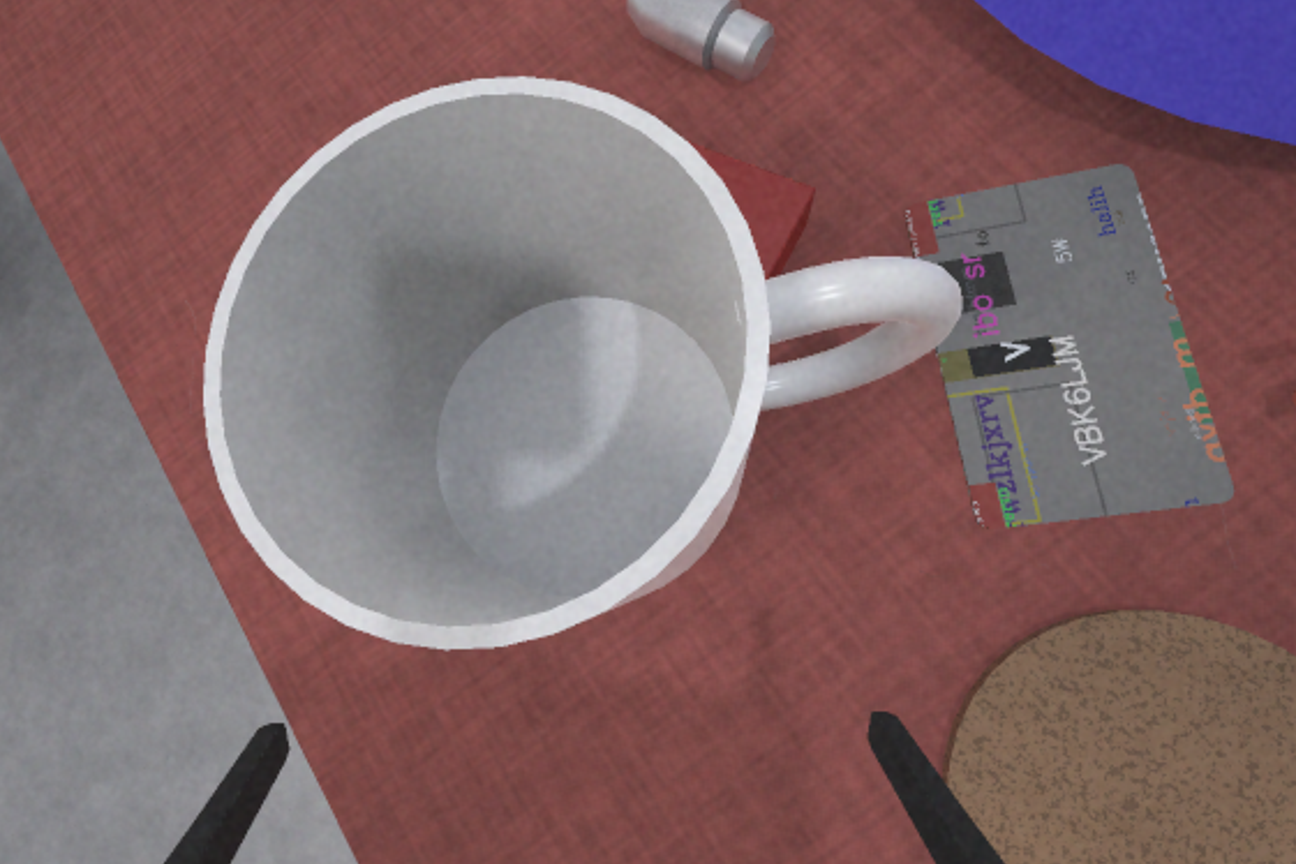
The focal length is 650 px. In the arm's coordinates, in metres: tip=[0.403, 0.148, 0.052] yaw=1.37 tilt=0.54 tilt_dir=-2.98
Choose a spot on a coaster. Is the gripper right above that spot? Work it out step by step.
Coaster: pixel (1202, 832)
Where the gripper would land: (632, 669)
Error right in the picture ≈ 0.117 m
Error up in the picture ≈ -0.030 m
Picture right, in the arm's axes = (cos(yaw), sin(yaw)) = (cos(1.37), sin(1.37)) = (0.199, 0.980)
Picture up, in the arm's axes = (-sin(yaw), cos(yaw)) = (-0.980, 0.199)
Move = error right × picture right + error up × picture up = 0.117 × (0.199, 0.980) + (-0.030) × (-0.980, 0.199) = (0.053, 0.109) m
Target = tip + move = (0.403, 0.148) + (0.053, 0.109) = (0.456, 0.257) m
Distance to move = √(0.053² + 0.109²) = 0.121 m
Lined up (within 0.02 m)? 0.121 ≥ 0.02, so no
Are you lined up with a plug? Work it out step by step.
Plug: pixel (698, 21)
Where the gripper would land: (632, 669)
Error right in the picture ≈ 0.026 m
Error up in the picture ≈ 0.170 m
Picture right, in the arm's axes = (cos(yaw), sin(yaw)) = (cos(1.37), sin(1.37)) = (0.199, 0.980)
Picture up, in the arm's axes = (-sin(yaw), cos(yaw)) = (-0.980, 0.199)
Move = error right × picture right + error up × picture up = 0.026 × (0.199, 0.980) + 0.170 × (-0.980, 0.199) = (-0.161, 0.059) m
Target = tip + move = (0.403, 0.148) + (-0.161, 0.059) = (0.242, 0.207) m
Distance to move = √((-0.161)² + 0.059²) = 0.171 m
Lined up (within 0.02 m)? 0.171 ≥ 0.02, so no
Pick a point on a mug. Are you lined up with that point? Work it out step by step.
Mug: pixel (516, 361)
Where the gripper would land: (632, 669)
Error right in the picture ≈ -0.030 m
Error up in the picture ≈ 0.082 m
Picture right, in the arm's axes = (cos(yaw), sin(yaw)) = (cos(1.37), sin(1.37)) = (0.199, 0.980)
Picture up, in the arm's axes = (-sin(yaw), cos(yaw)) = (-0.980, 0.199)
Move = error right × picture right + error up × picture up = -0.030 × (0.199, 0.980) + 0.082 × (-0.980, 0.199) = (-0.086, -0.013) m
Target = tip + move = (0.403, 0.148) + (-0.086, -0.013) = (0.317, 0.135) m
Distance to move = √((-0.086)² + (-0.013)²) = 0.087 m
Lined up (within 0.02 m)? 0.087 ≥ 0.02, so no
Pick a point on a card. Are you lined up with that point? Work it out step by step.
Card: pixel (1068, 354)
Where the gripper would land: (632, 669)
Error right in the picture ≈ 0.109 m
Error up in the picture ≈ 0.074 m
Picture right, in the arm's axes = (cos(yaw), sin(yaw)) = (cos(1.37), sin(1.37)) = (0.199, 0.980)
Picture up, in the arm's axes = (-sin(yaw), cos(yaw)) = (-0.980, 0.199)
Move = error right × picture right + error up × picture up = 0.109 × (0.199, 0.980) + 0.074 × (-0.980, 0.199) = (-0.051, 0.122) m
Target = tip + move = (0.403, 0.148) + (-0.051, 0.122) = (0.352, 0.270) m
Distance to move = √((-0.051)² + 0.122²) = 0.132 m
Lined up (within 0.02 m)? 0.132 ≥ 0.02, so no
